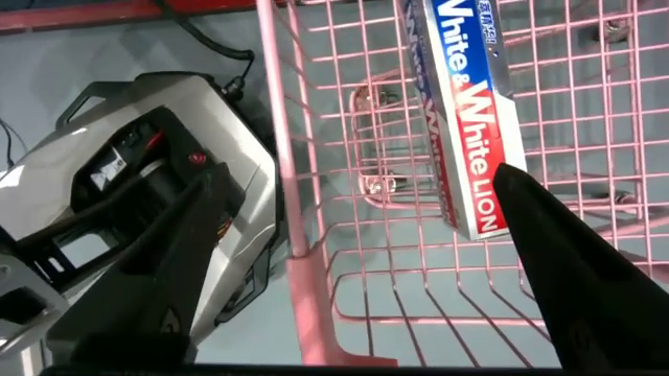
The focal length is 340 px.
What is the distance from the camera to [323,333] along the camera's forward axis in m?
0.19

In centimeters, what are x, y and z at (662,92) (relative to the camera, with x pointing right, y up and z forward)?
(75.2, 21.6, 76.3)

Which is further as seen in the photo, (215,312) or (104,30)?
(104,30)

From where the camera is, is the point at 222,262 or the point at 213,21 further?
the point at 213,21

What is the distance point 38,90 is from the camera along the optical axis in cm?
99.9

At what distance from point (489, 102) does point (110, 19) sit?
1022mm

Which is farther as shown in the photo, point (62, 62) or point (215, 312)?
point (62, 62)

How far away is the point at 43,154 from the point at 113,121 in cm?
18.8

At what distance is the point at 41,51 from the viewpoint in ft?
3.19

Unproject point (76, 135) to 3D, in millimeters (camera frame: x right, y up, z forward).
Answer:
(-544, 115, 744)

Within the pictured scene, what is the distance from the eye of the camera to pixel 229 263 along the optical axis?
70.9 cm

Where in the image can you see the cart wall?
[285,157]

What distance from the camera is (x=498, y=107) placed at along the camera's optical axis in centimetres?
20.4

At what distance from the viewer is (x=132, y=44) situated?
0.92m

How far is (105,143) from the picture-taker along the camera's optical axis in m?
0.74

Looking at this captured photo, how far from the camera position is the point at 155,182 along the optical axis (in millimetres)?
744

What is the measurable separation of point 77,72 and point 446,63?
111.5 centimetres

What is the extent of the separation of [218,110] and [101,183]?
351mm
